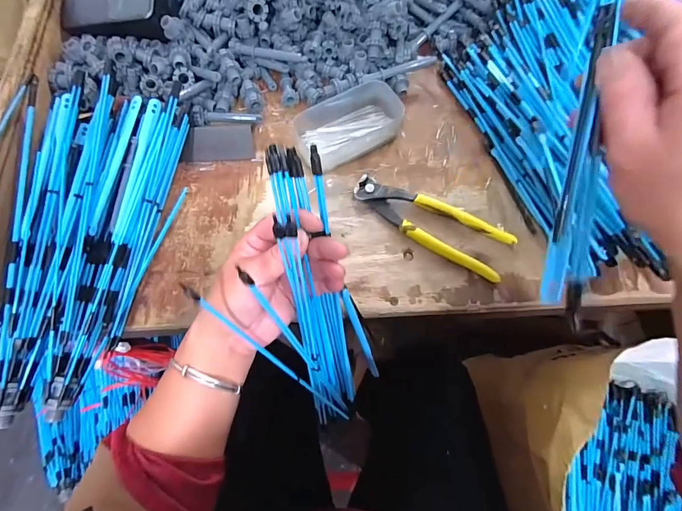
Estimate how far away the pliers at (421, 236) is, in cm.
38.5
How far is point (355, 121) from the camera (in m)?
0.42
